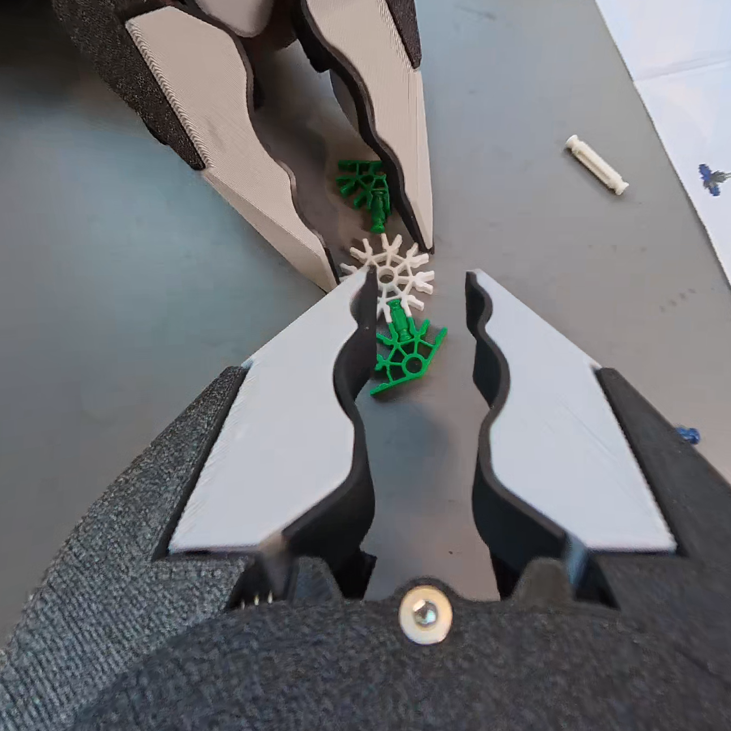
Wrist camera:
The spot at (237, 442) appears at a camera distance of 8 cm.
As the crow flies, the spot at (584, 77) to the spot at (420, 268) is 12 cm.
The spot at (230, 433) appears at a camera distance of 9 cm.
